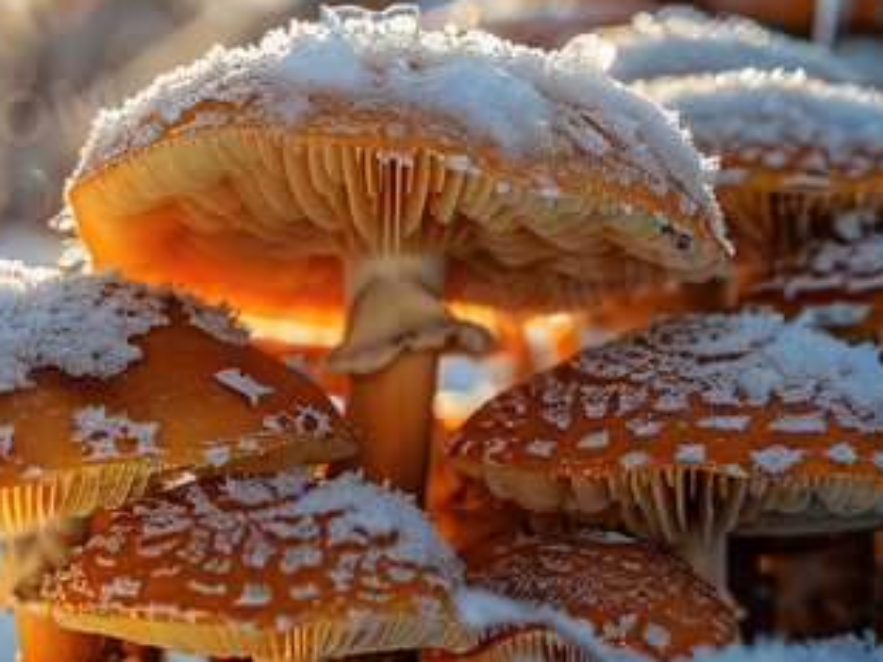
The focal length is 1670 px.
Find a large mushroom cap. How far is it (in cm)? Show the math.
Location: (389, 165)
Opposite edges: (77, 171), (706, 171)
Span in the image = 706 - 77 = 629 px
Real span ≈ 6.8 cm
Depth = focal length * real span / span in the image = 1670 * 6.8 / 629 = 18.1 cm
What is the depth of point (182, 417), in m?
0.175
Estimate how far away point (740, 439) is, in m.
0.182
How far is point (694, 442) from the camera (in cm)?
18.2
